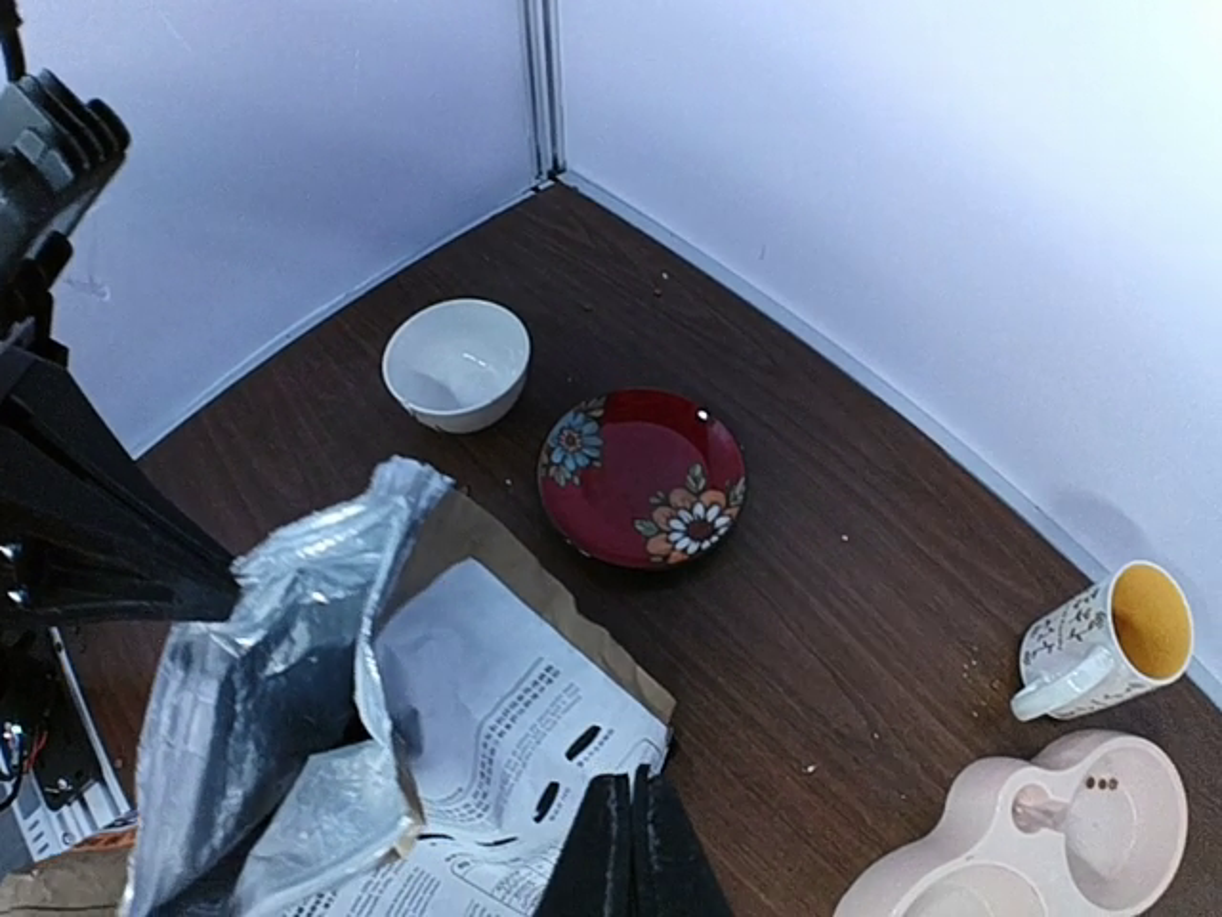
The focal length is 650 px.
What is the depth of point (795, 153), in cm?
50.2
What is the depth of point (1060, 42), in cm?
28.0
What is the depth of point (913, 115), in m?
0.399
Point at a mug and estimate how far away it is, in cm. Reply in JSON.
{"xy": [1114, 644], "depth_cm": 31.2}
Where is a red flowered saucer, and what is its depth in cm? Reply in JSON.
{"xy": [642, 476], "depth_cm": 50.0}
